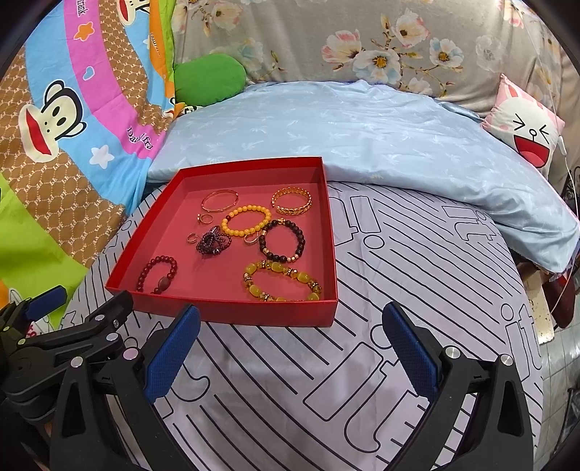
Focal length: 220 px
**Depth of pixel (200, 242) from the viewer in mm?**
around 268 millimetres

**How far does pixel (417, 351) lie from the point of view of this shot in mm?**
around 68 millimetres

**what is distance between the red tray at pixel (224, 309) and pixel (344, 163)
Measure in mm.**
around 277 millimetres

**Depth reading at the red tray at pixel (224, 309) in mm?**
around 177 millimetres

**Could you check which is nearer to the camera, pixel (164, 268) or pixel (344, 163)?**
pixel (164, 268)

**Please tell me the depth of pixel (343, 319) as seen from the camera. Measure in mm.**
around 200 millimetres

